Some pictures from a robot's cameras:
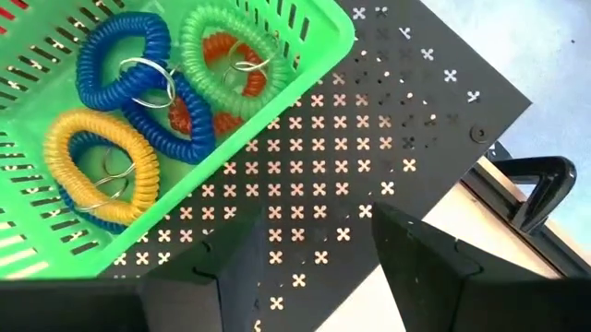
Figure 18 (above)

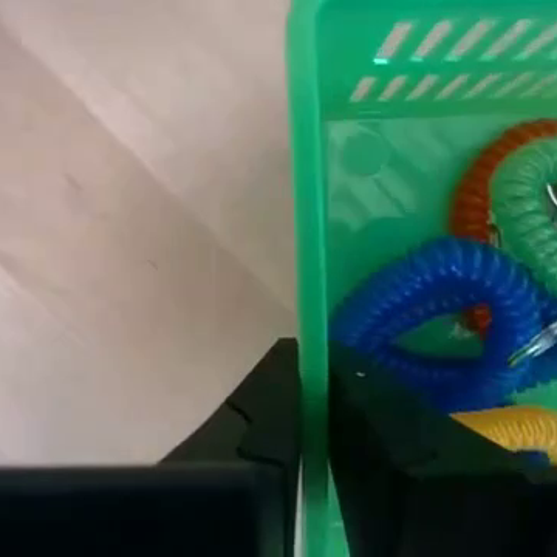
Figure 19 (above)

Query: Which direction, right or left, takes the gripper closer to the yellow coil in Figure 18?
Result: Left
